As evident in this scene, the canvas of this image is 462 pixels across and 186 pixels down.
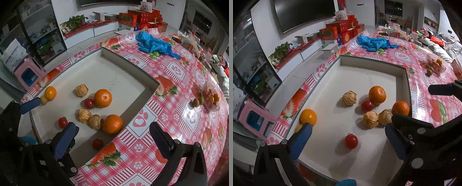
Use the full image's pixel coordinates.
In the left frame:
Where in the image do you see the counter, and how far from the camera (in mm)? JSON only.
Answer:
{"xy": [164, 91], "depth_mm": 216}

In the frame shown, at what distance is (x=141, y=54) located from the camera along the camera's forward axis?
28.8 centimetres

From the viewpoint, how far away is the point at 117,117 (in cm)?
15.3

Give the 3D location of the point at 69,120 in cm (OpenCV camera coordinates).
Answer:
(-9.8, 5.3, 18.3)

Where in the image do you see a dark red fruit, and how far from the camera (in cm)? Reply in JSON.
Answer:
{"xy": [97, 144], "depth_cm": 14.5}

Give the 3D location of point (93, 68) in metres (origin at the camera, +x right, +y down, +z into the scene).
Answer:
(-0.057, -0.088, 0.251)

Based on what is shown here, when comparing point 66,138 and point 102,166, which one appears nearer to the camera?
point 66,138

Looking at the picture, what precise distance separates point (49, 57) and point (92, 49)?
1.325 m

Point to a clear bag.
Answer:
(211,100)

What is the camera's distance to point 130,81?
0.226m

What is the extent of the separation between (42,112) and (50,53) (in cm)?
136.5

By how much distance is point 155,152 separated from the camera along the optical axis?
0.487 feet

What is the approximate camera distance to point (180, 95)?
209mm

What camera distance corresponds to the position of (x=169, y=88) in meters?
0.221

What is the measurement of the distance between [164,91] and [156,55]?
6.81 inches

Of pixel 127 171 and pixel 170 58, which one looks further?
pixel 170 58

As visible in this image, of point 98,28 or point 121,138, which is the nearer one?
point 121,138

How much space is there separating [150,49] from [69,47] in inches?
55.64

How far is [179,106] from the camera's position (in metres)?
0.194

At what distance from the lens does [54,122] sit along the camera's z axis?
0.589ft
